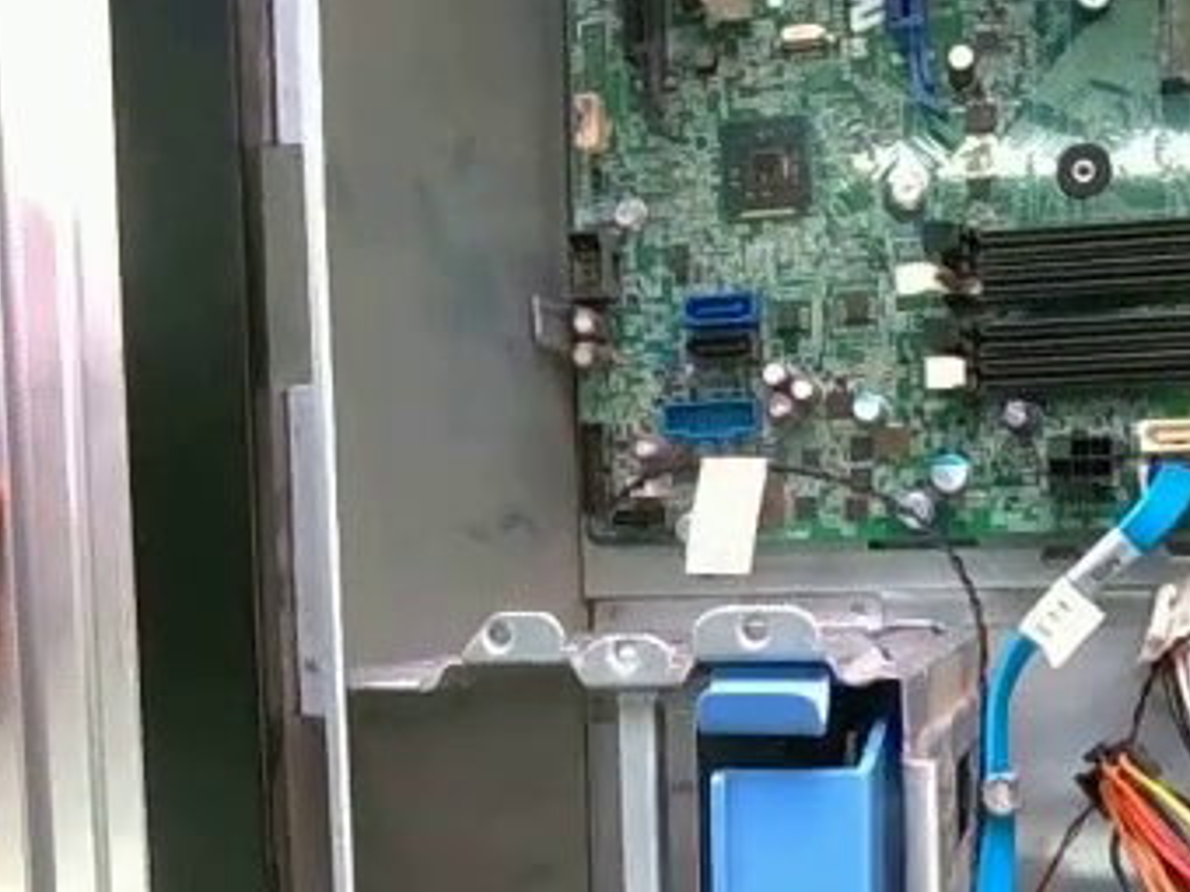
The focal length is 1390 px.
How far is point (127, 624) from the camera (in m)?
0.384
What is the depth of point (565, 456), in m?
0.333
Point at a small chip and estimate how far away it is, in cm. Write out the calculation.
Position in the image: (764, 148)
Edge pixels: (766, 120), (766, 218)
Apparent span = 218 - 120 = 98 px
Real span ≈ 2.3 cm
Depth = focal length * real span / apparent span = 1390 * 2.3 / 98 = 32.6 cm
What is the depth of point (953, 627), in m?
0.300
